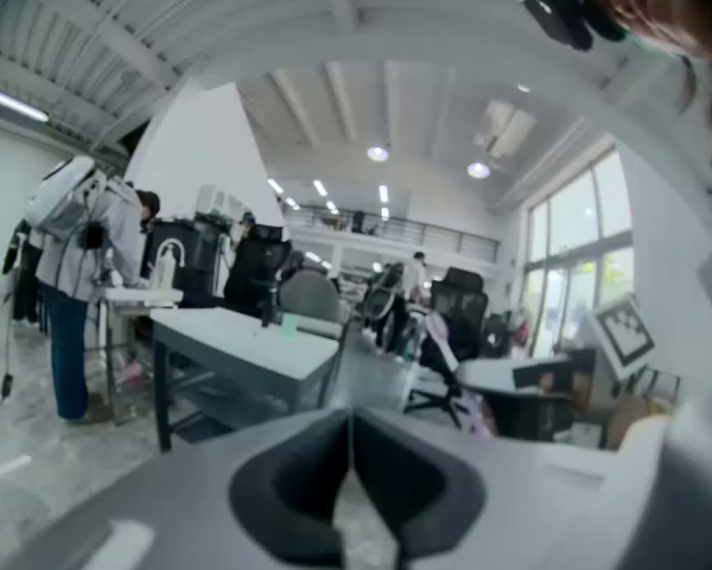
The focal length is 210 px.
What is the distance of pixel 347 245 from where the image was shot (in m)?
6.374

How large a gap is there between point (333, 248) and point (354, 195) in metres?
1.851

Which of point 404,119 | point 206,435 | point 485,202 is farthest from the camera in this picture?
point 485,202

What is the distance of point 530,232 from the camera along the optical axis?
491.2 centimetres

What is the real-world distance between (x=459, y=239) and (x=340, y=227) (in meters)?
3.701

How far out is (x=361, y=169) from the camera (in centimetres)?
635.6

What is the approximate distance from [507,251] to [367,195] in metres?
4.573

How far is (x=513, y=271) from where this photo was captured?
16.645 ft

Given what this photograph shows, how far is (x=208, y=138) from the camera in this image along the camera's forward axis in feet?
7.309

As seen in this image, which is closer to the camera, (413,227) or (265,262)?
(265,262)

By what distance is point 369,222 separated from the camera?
658.8cm

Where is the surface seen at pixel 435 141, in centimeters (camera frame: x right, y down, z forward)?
(224.2, -408.6, 523.9)

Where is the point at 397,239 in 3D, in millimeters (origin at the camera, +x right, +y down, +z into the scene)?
(1280, -1419, 6373)

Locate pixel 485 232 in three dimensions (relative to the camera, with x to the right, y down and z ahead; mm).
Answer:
(4068, -1723, 6044)

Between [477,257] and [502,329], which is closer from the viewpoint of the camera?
[502,329]

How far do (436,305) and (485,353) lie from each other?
12.588 feet

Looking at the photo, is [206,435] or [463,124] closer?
[206,435]

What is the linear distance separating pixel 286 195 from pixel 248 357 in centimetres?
726.2

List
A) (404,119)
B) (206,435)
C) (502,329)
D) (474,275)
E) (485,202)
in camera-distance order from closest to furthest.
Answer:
(206,435)
(474,275)
(502,329)
(404,119)
(485,202)

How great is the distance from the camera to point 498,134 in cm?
349.6

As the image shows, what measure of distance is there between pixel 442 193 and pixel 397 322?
5272mm

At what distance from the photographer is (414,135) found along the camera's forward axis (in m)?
5.543

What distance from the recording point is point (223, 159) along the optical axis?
2646 millimetres
